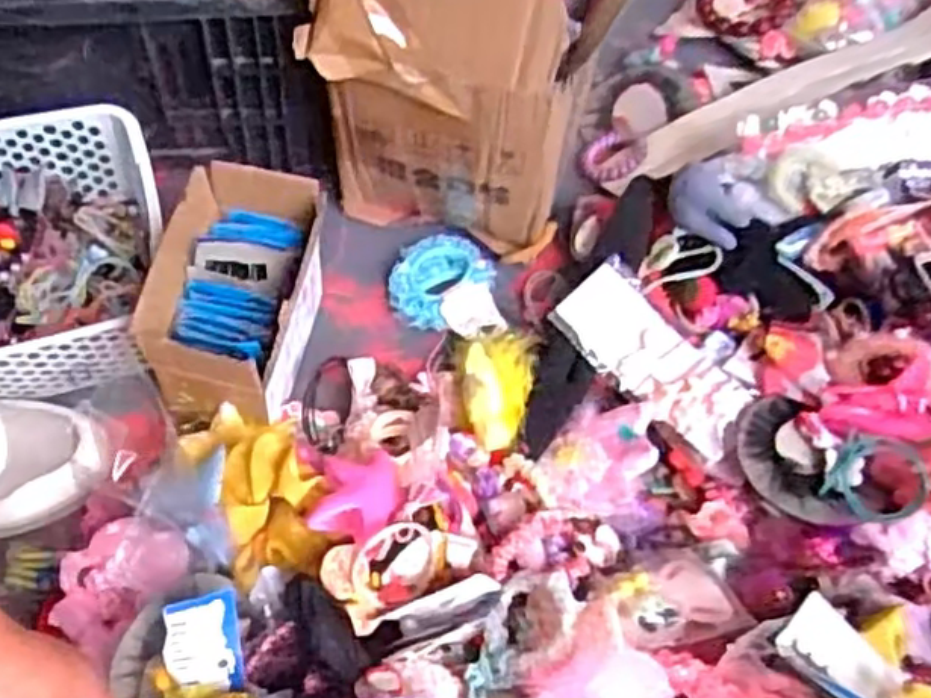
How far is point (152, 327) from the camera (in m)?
0.59
